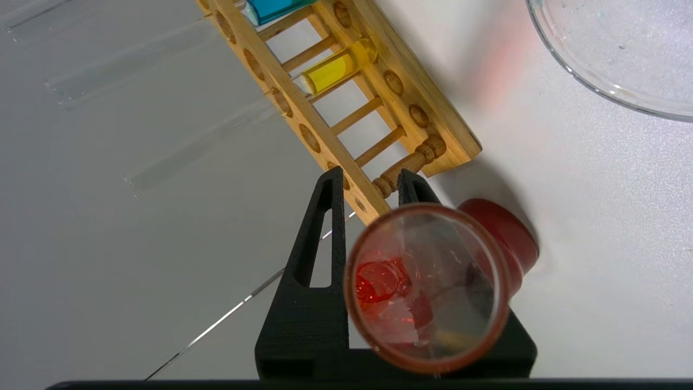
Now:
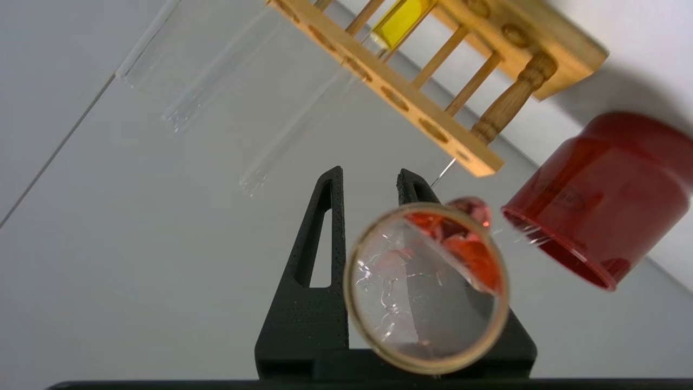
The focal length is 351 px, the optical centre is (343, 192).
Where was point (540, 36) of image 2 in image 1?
[437, 121]
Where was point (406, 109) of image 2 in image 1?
[317, 151]
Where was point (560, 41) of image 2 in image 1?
[450, 129]
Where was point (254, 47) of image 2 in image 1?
[172, 59]
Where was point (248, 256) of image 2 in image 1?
[98, 279]
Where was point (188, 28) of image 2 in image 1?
[100, 15]
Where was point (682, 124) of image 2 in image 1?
[522, 217]
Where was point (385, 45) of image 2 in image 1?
[311, 90]
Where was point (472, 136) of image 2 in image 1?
[372, 188]
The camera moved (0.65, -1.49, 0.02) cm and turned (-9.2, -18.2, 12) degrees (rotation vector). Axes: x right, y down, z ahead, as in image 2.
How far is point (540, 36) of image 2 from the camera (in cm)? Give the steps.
In image 1: (437, 121)
Lens distortion: small
Without the rotation = (437, 121) rotated by (9.2, 18.2, -12) degrees = (553, 8)
Parallax in y = 8 - 36 = -28 px
Pixels from centre = 8 - 192 = -184 px
Depth = (focal length · move down - pixels from centre · move ahead) / parallax = (351 · (-1.49) - (-184) · 0.02) / (-28) = (-522.99 - (-3.68)) / (-28) = -519.31 / (-28) = 18.5 cm
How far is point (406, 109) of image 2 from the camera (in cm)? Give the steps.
In image 1: (317, 151)
Lens distortion: small
Without the rotation = (317, 151) rotated by (9.2, 18.2, -12) degrees = (416, 85)
Parallax in y = 85 - 109 = -24 px
Pixels from centre = 85 - 192 = -107 px
Depth = (focal length · move down - pixels from centre · move ahead) / parallax = (351 · (-1.49) - (-107) · 0.02) / (-24) = (-522.99 - (-2.14)) / (-24) = -520.85 / (-24) = 21.7 cm
